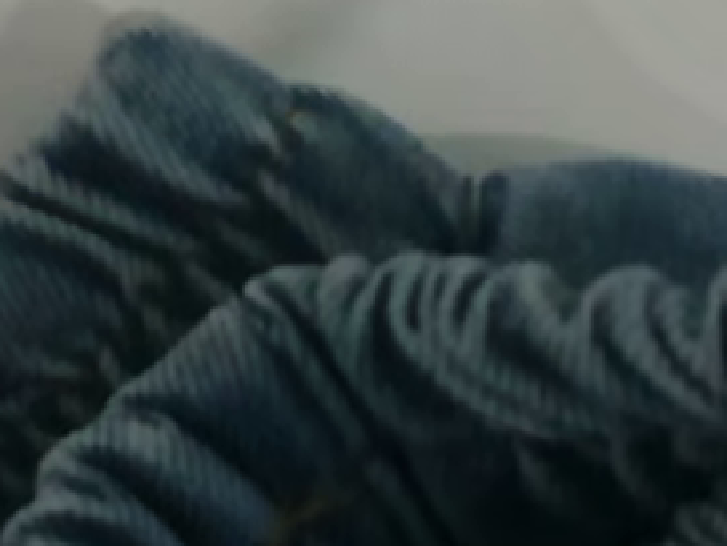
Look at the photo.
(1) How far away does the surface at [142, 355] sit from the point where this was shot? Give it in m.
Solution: 0.150 m
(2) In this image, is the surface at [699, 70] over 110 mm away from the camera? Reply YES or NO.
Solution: YES
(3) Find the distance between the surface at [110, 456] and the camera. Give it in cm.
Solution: 13.1 cm
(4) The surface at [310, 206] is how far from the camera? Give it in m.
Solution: 0.151 m
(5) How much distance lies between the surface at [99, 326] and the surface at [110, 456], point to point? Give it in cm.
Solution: 2.1 cm
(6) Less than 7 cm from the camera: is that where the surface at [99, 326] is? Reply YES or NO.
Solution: NO
